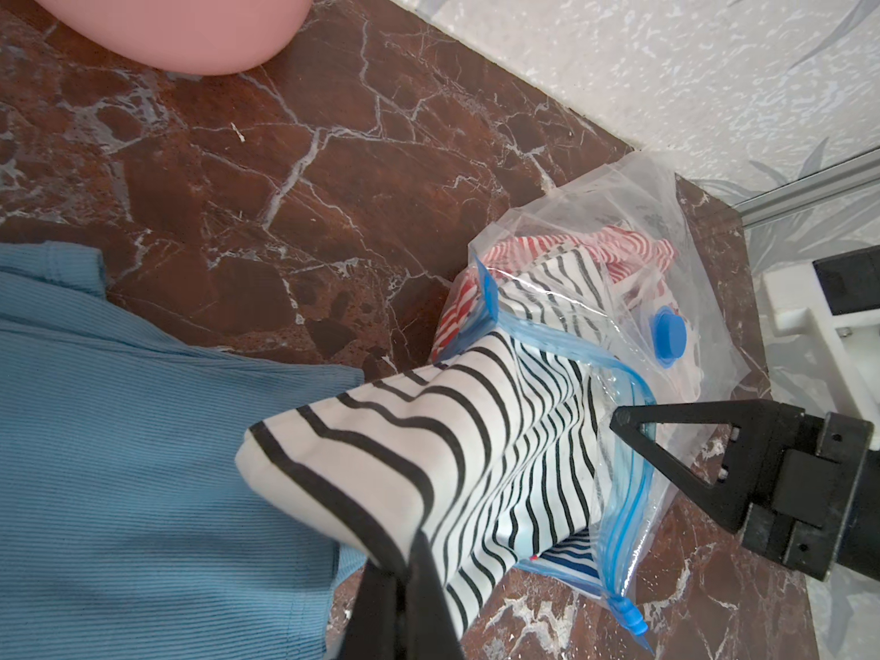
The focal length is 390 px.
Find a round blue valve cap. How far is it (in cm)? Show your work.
Pixel: (666, 336)
Edge pixels: (664, 306), (674, 362)
Size in pixels = √((674 - 664)² + (362 - 306)²) = 57 px
True size ≈ 5.0 cm
Depth = focal length · true size / size in pixels = 390 · 5.0 / 57 = 34.2 cm
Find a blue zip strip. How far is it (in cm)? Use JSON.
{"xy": [630, 486], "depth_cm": 24.4}
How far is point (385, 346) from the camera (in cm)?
25.9
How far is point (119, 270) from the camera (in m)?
0.194
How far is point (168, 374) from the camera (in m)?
0.175
